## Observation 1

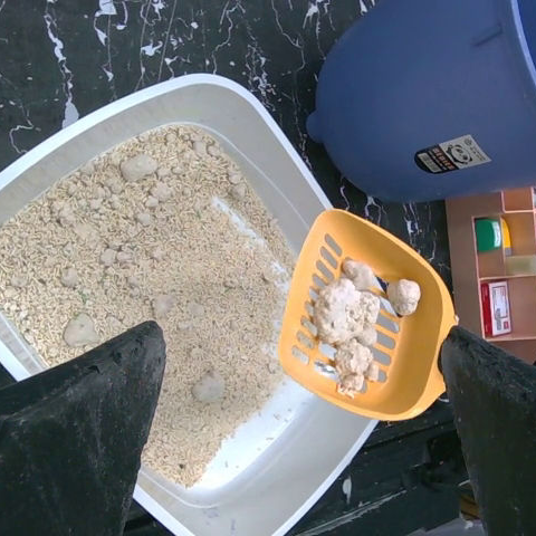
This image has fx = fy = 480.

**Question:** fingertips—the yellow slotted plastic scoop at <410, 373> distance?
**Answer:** 15.8 centimeters

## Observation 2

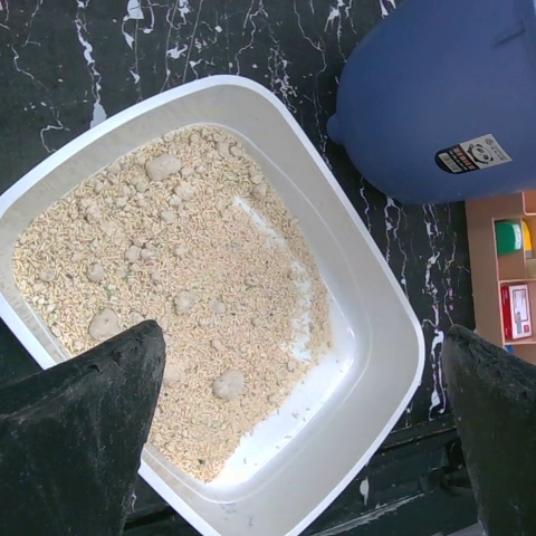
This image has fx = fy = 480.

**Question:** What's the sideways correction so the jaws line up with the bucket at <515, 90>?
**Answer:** 14.2 centimeters right

